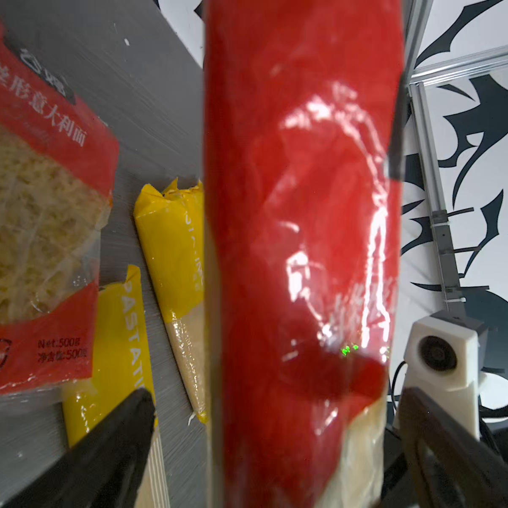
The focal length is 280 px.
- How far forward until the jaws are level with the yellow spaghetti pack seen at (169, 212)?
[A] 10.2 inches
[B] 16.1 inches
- [A] 10.2 inches
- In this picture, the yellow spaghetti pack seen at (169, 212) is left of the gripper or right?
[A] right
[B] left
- [B] left
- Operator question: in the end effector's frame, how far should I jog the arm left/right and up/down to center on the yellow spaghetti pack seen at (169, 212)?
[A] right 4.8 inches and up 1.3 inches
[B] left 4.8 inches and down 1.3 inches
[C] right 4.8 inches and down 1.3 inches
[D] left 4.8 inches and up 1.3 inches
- [B] left 4.8 inches and down 1.3 inches
